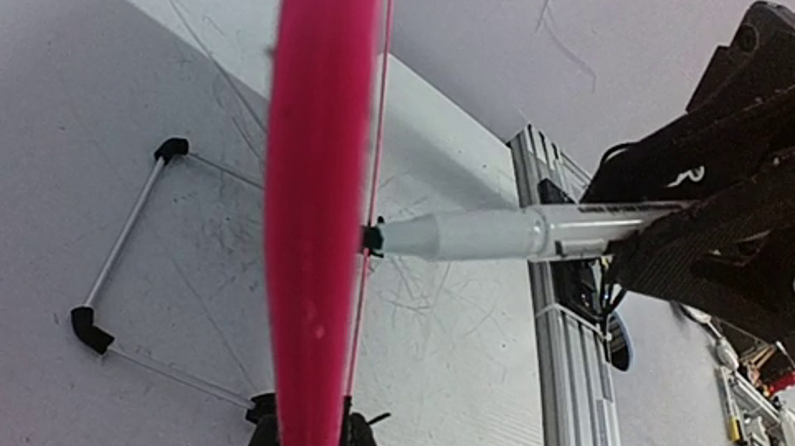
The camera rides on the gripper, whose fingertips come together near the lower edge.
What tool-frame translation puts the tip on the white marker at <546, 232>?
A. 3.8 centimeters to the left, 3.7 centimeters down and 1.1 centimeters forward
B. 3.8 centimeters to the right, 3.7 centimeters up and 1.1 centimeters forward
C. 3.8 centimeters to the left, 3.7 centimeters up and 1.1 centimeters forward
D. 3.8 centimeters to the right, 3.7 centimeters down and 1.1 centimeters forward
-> B
